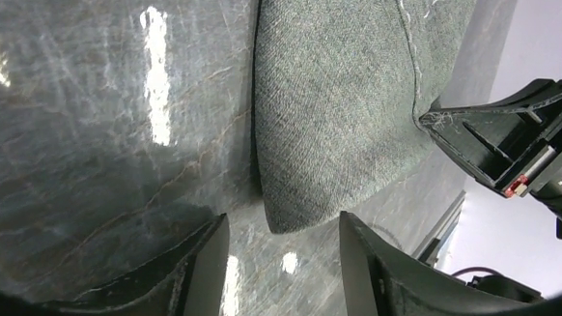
The gripper tips — how far from the grey napkin at (361, 28)?
(A) 14 centimeters (B) 10 centimeters
(B)
